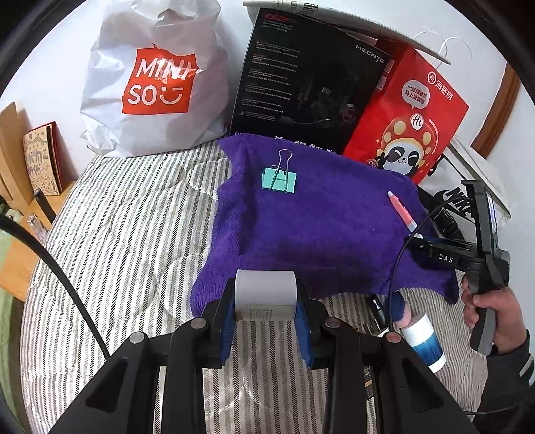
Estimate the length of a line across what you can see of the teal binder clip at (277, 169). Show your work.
Physical size ≈ 3.9 cm
Edges: (265, 167), (295, 172)
Apparent size = √((295 − 265)² + (172 − 167)²) = 30 px
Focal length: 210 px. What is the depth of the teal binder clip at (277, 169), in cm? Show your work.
Distance from the camera = focal length × physical size / apparent size = 210 × 3.9 / 30 = 27.3 cm
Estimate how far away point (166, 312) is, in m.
0.149
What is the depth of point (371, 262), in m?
0.225
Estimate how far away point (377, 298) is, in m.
0.183
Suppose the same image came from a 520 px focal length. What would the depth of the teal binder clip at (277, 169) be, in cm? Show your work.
Distance from the camera = focal length × physical size / apparent size = 520 × 3.9 / 30 = 67.6 cm
